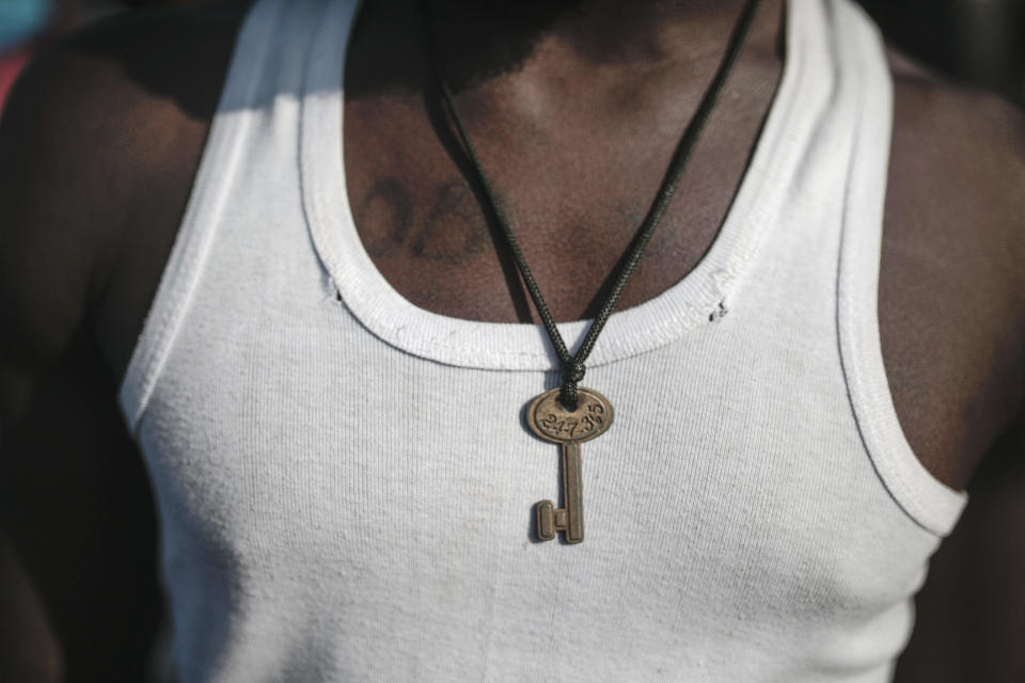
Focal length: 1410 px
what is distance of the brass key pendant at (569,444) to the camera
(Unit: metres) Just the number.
0.569
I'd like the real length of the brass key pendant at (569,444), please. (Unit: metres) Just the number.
0.062
